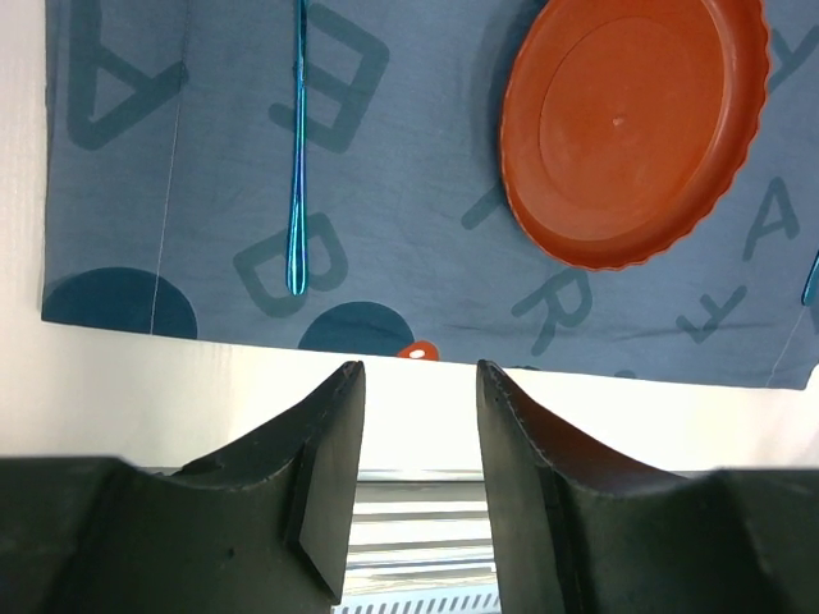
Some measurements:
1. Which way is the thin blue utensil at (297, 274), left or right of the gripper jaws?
left
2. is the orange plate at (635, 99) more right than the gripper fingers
yes
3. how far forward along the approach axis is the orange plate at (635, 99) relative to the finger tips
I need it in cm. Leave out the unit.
19.8
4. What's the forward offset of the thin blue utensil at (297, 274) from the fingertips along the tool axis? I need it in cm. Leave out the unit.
10.9
